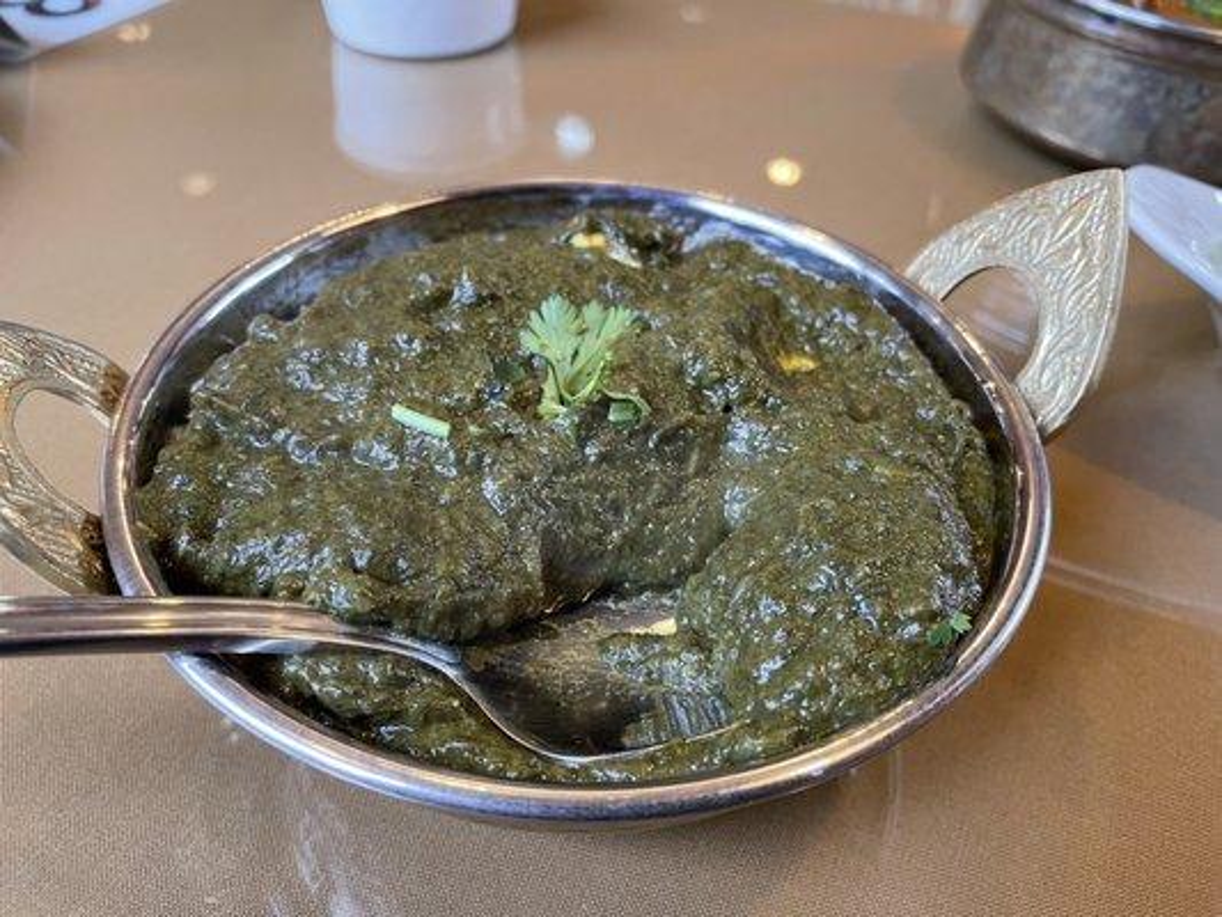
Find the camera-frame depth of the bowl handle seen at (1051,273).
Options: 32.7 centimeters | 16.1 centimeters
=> 32.7 centimeters
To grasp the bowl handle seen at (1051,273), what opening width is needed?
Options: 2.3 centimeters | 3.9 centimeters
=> 3.9 centimeters
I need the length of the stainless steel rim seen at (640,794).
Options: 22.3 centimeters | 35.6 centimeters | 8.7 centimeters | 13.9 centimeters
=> 13.9 centimeters
